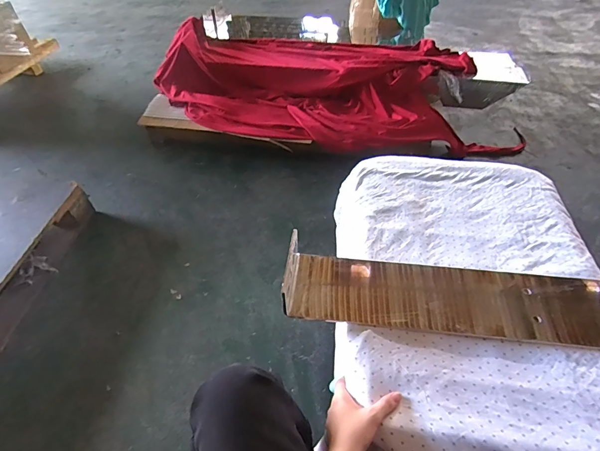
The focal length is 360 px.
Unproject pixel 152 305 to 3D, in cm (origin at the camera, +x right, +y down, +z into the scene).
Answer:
(-41.5, 22.3, 100.7)

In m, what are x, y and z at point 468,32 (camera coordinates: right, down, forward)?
(1.020, -1.164, 2.166)

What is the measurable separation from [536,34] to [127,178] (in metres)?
2.412

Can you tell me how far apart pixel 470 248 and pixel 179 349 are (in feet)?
2.393

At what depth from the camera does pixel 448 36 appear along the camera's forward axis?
2133 millimetres

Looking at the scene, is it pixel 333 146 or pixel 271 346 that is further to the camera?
pixel 333 146

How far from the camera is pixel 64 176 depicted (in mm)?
1384

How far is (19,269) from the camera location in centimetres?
101.5

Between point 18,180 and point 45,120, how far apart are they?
55.1cm

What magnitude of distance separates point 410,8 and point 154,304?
1.627 metres

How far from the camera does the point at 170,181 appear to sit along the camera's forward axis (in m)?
1.381

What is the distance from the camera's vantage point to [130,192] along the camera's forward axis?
132.2 cm

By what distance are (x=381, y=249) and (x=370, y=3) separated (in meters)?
1.468

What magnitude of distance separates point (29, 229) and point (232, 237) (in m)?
0.584

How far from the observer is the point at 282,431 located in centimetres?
43.5

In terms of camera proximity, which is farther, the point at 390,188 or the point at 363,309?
the point at 390,188

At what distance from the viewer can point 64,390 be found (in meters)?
0.865

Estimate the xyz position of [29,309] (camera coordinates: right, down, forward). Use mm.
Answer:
(-744, 231, 985)

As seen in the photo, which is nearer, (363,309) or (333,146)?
(363,309)

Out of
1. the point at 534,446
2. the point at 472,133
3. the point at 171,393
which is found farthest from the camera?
the point at 472,133

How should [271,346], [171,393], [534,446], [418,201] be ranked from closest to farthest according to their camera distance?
[534,446], [418,201], [171,393], [271,346]

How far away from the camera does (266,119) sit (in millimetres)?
1374

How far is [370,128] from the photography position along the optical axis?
4.352ft
